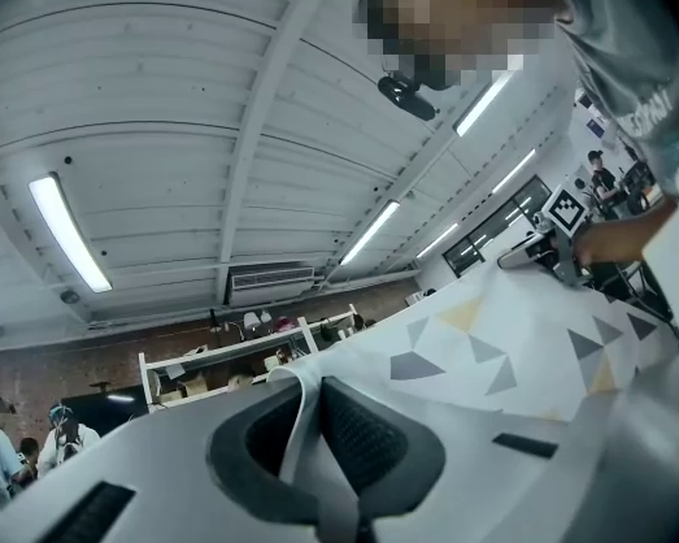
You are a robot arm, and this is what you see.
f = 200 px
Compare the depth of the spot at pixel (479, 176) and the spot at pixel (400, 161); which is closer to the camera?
spot at pixel (400, 161)
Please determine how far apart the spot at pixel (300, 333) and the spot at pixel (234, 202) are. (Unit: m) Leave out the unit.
1.97
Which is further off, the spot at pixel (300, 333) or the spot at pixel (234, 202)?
spot at pixel (300, 333)
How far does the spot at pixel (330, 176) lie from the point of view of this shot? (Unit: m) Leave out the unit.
1.97
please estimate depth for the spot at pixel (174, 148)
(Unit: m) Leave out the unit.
0.98
